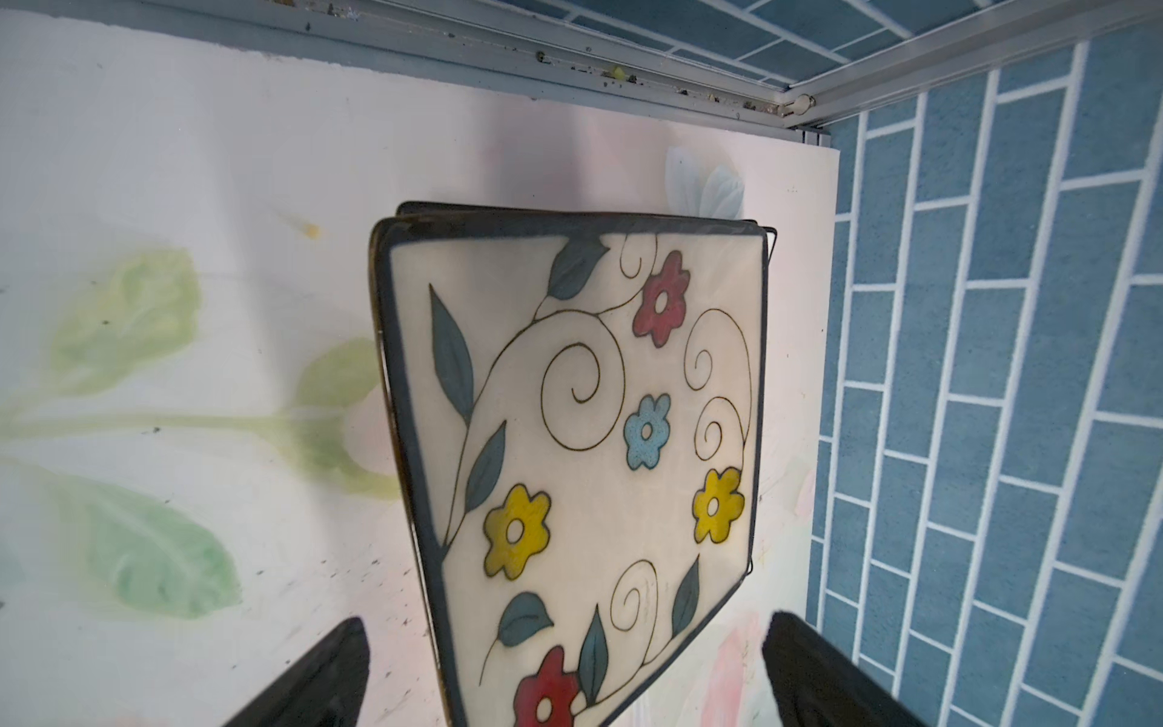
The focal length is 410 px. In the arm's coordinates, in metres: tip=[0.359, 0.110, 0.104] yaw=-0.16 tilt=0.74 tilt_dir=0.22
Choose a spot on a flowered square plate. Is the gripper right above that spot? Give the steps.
Flowered square plate: at (571, 334)
Going straight down, the gripper lands at: (456, 537)
Offset right in the image ≈ 0.055 m
Offset up in the image ≈ 0.057 m
Image right, in the arm's axes = (cos(yaw), sin(yaw)) = (cos(-0.16), sin(-0.16)) = (0.987, -0.159)
Image up, in the arm's axes = (-sin(yaw), cos(yaw)) = (0.159, 0.987)
Move = offset right · image right + offset up · image up = 0.055 · (0.987, -0.159) + 0.057 · (0.159, 0.987) = (0.063, 0.048) m
Target = tip + move = (0.359, 0.110) + (0.063, 0.048) = (0.422, 0.158) m
Length of the move = √(0.063² + 0.048²) = 0.079 m
Lined up (within 0.02 m)? 0.079 ≥ 0.02, so no
